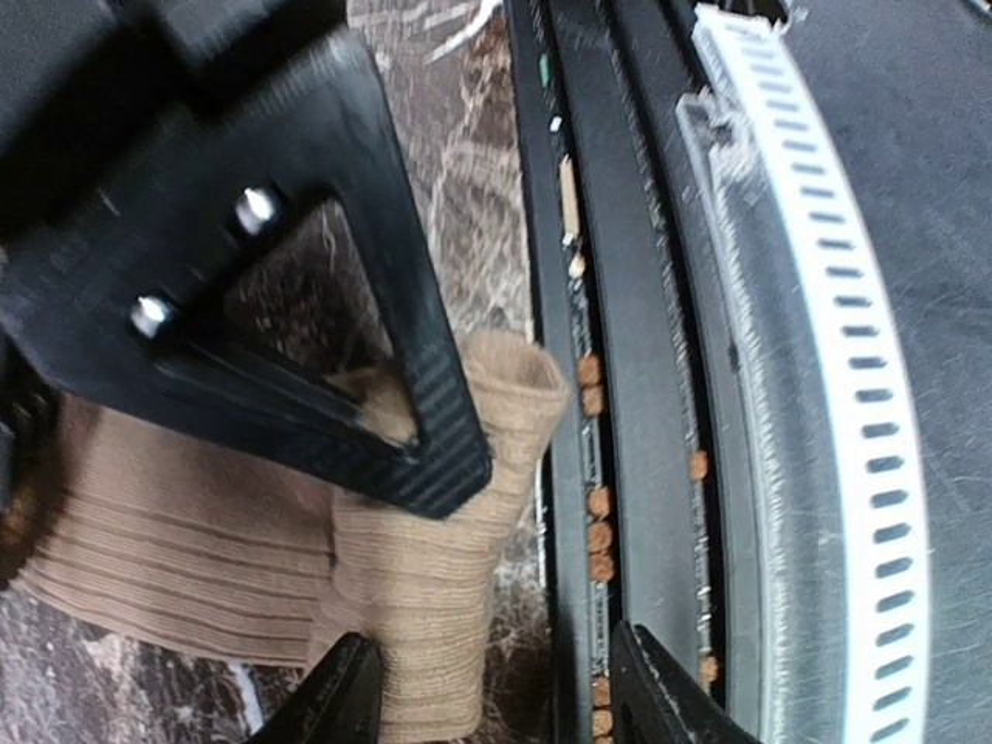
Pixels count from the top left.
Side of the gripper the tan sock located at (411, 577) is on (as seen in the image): left
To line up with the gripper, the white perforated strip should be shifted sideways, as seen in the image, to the left.
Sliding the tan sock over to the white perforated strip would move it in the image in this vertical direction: up.
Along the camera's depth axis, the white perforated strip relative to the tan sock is farther.
